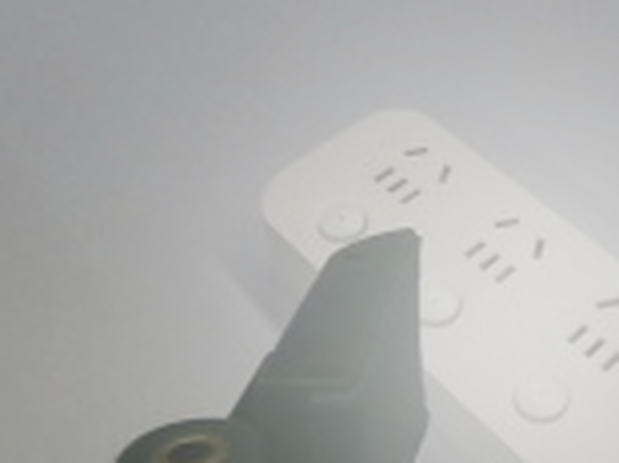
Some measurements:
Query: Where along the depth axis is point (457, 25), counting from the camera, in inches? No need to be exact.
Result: About 15 in.
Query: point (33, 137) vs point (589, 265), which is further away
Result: Looks like point (33, 137).
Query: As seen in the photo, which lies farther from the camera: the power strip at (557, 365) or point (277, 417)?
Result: The power strip at (557, 365) is more distant.
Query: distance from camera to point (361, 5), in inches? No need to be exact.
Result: Its depth is about 15 in.
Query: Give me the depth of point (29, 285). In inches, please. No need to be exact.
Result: 12 in, roughly.
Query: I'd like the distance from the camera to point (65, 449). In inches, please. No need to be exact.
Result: The depth is 11 in.
